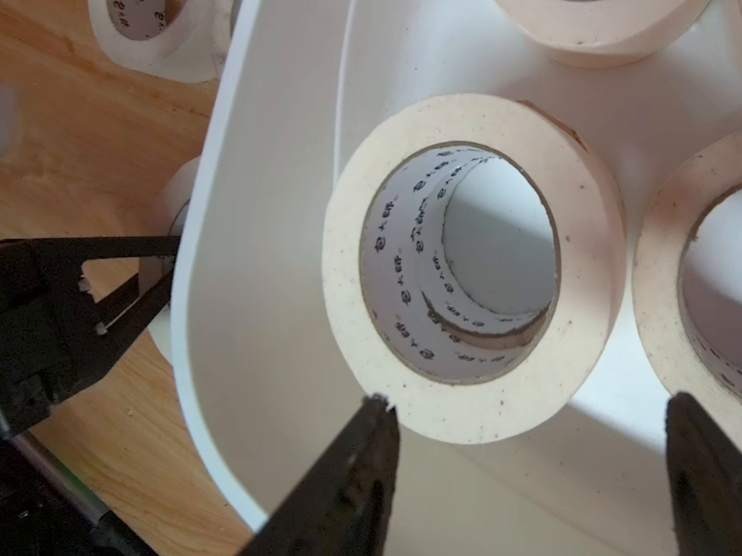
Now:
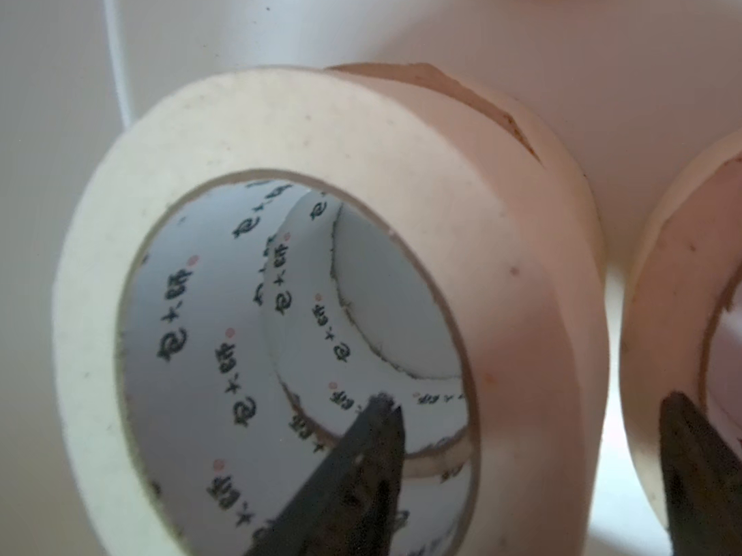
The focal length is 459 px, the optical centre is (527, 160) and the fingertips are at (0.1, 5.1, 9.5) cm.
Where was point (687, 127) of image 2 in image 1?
[678, 148]
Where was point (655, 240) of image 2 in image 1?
[652, 203]
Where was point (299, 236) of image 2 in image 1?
[430, 208]
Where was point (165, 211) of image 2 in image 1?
[400, 162]
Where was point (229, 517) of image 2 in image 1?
[407, 341]
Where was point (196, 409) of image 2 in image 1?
[386, 285]
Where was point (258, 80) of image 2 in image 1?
[459, 98]
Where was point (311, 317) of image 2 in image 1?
[432, 262]
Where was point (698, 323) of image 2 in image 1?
[677, 247]
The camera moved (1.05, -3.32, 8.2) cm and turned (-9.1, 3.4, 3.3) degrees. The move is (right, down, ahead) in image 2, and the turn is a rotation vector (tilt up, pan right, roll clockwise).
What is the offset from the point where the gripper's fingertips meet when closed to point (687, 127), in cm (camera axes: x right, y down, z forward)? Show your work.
Match in image 1: (678, 148)
Lens distortion: small
With the camera's turn undone = (678, 148) rotated by (9.1, -3.4, -3.3) degrees = (648, 67)
Disparity in y = 67 - 127 = -60 px
Pixels from centre = 67 - 160 = -93 px
Depth = (focal length * move down - pixels from centre * move ahead) / disparity = (459 * (-3.32) - (-93) * 8.2) / (-60) = (-1523.88 - (-762.6)) / (-60) = -761.28 / (-60) = 12.7 cm
Right of the camera = (x - centre x) * depth / focal length = (687 - 527) * 12.7 / 459 = 4.4 cm
Down from the camera = (y - centre y) * depth / focal length = (127 - 160) * 12.7 / 459 = -0.9 cm
Offset = (right, down, depth) - fingertips = (4.4, -0.9, 12.7) - (0.1, 5.1, 9.5) = (4.3, -6.0, 3.2) cm
Would closing now pinch that exact spot? no
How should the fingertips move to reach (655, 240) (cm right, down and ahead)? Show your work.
Match in image 1: (652, 203)
Lens distortion: small
With the camera's turn undone = (652, 203) rotated by (9.1, -3.4, -3.3) degrees = (623, 123)
Disparity in y = 123 - 240 = -117 px
Pixels from centre = 123 - 160 = -37 px
Depth = (focal length * move down - pixels from centre * move ahead) / disparity = (459 * (-3.32) - (-37) * 8.2) / (-117) = (-1523.88 - (-303.4)) / (-117) = -1220.48 / (-117) = 10.4 cm
Right of the camera = (x - centre x) * depth / focal length = (655 - 527) * 10.4 / 459 = 2.9 cm
Down from the camera = (y - centre y) * depth / focal length = (240 - 160) * 10.4 / 459 = 1.8 cm
Offset = (right, down, depth) - fingertips = (2.9, 1.8, 10.4) - (0.1, 5.1, 9.5) = (2.8, -3.3, 0.9) cm
Would closing now pinch that exact spot? no
